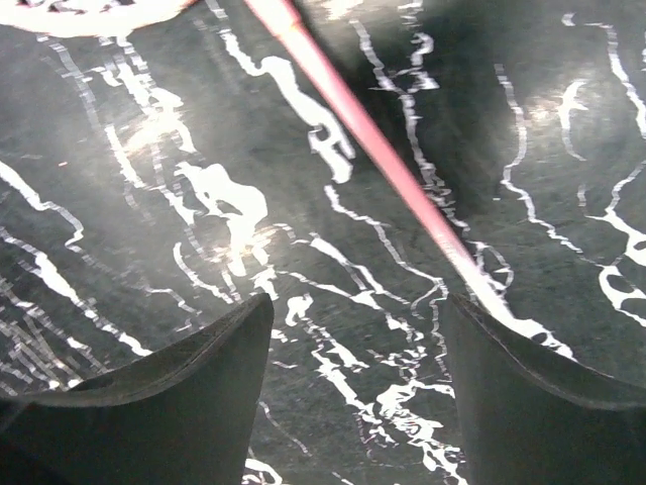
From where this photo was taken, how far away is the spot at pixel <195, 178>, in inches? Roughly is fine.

7 inches

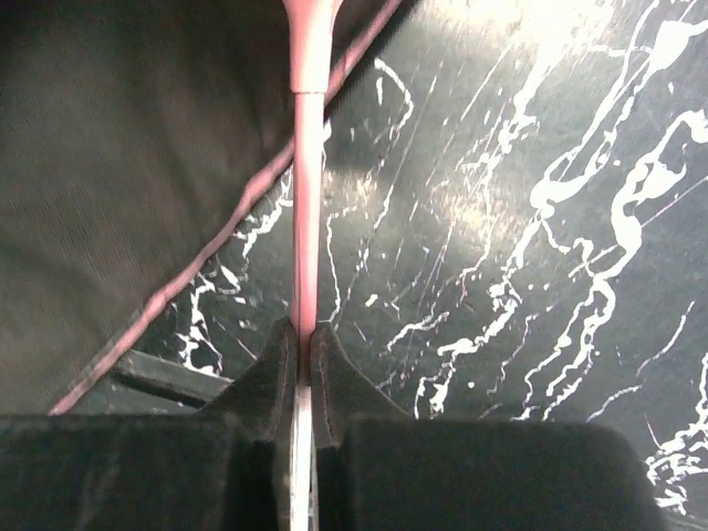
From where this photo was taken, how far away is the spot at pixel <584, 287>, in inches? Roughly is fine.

11 inches

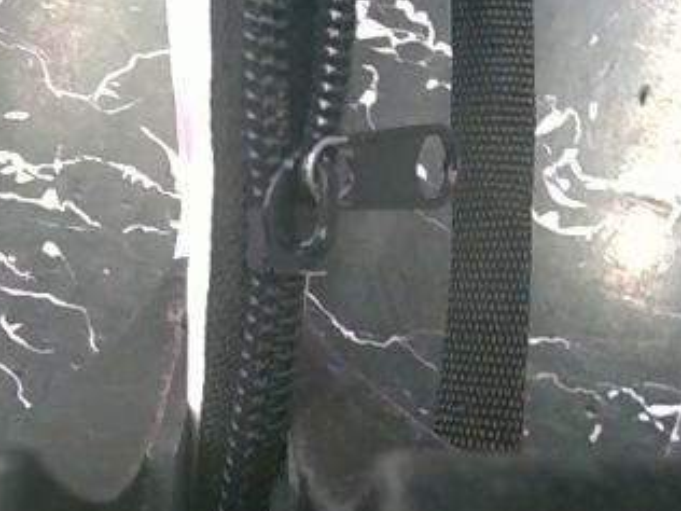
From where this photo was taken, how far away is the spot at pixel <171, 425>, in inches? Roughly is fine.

3 inches

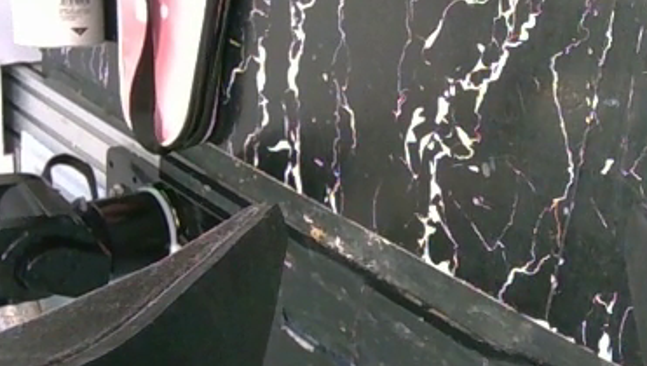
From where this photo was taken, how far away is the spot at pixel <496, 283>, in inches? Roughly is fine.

15 inches

